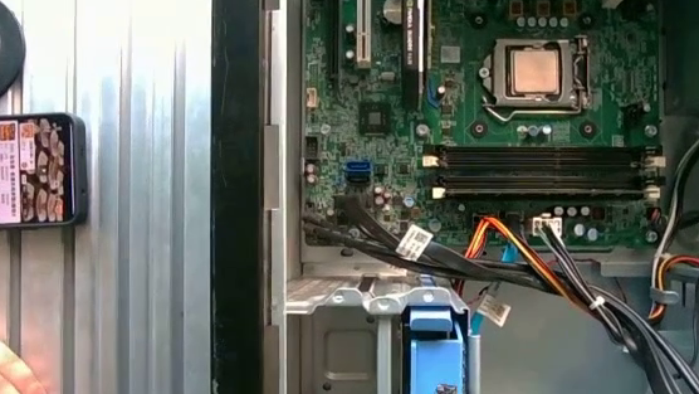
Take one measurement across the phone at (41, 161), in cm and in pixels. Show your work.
Physical span ≈ 7.9 cm
Edges: (41, 113), (41, 227)
Span in the image = 227 - 113 = 114 px
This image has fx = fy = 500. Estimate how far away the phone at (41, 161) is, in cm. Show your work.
Distance = focal length · physical span / span in the image = 500 · 7.9 / 114 = 34.6 cm
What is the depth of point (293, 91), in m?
0.320
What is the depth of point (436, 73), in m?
0.339
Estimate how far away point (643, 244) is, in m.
0.341
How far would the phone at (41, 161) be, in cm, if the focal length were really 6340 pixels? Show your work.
Distance = focal length · physical span / span in the image = 6340 · 7.9 / 114 = 439.4 cm
